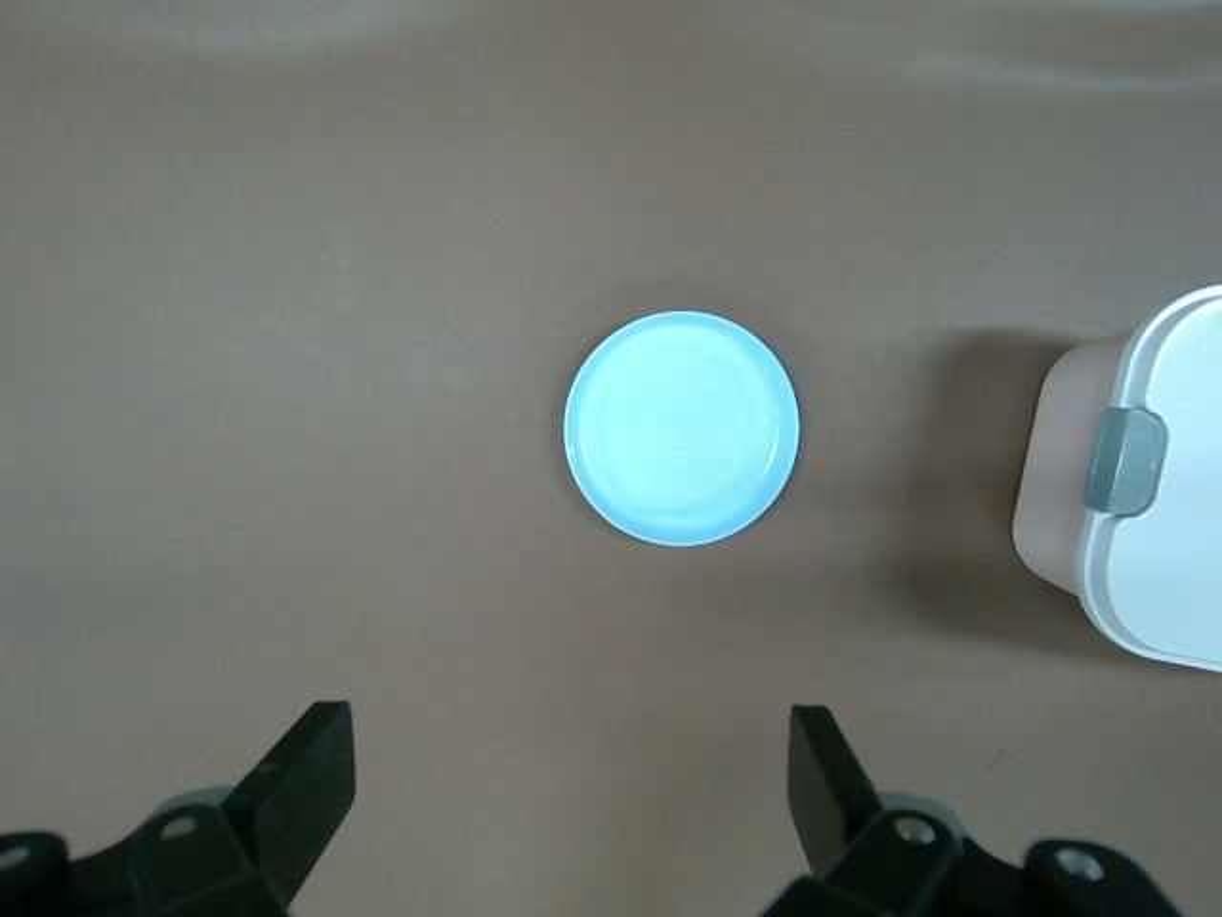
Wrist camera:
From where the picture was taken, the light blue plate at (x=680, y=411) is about 23.6 inches away.
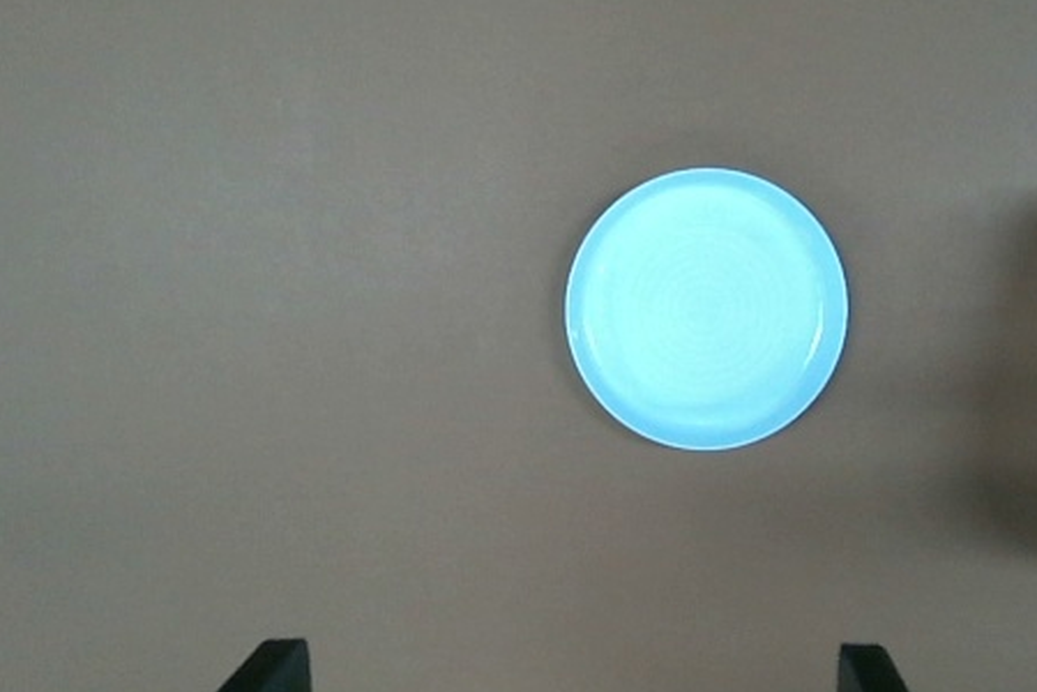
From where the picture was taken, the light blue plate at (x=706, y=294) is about 23.8 inches away.
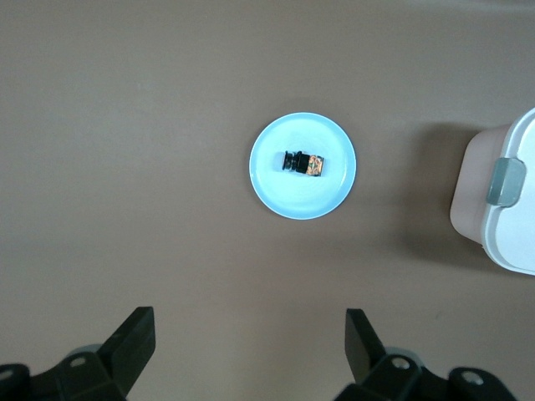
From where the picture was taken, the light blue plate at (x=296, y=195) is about 23.1 inches away.
